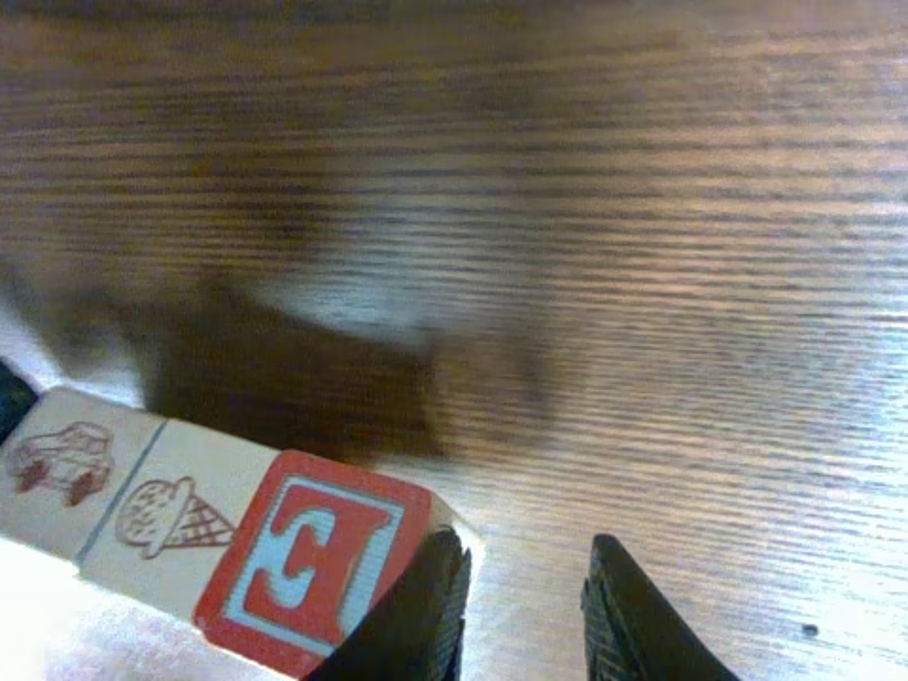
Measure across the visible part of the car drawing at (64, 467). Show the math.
Actual size: about 1.8 cm
Edge pixels: (18, 483), (107, 453)
Apparent size = sqrt((107 - 18)^2 + (483 - 453)^2) = 94 px
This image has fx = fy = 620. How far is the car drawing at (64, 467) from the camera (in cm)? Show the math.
Depth = focal length * actual size / apparent size = 620 * 1.8 / 94 = 11.9 cm
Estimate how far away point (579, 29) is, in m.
0.076
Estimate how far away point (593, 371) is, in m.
0.101
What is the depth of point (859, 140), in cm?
7.3
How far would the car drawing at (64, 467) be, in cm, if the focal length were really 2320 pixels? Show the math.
Depth = focal length * actual size / apparent size = 2320 * 1.8 / 94 = 44.4 cm
